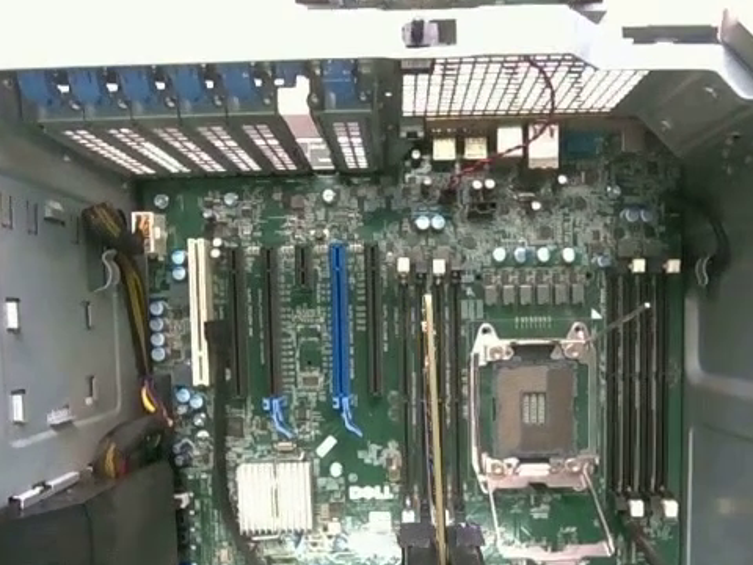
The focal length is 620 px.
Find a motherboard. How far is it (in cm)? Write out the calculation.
Pixel: (538, 280)
Opposite edges: (174, 393), (680, 367)
Span in the image = √((680 − 174)² + (393 − 367)²) = 507 px
Physical span ≈ 30.7 cm
Distance = focal length × physical span ÷ span in the image = 620 × 30.7 ÷ 507 = 37.5 cm
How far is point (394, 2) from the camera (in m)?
0.339
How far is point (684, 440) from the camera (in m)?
0.375
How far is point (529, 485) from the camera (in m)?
0.378
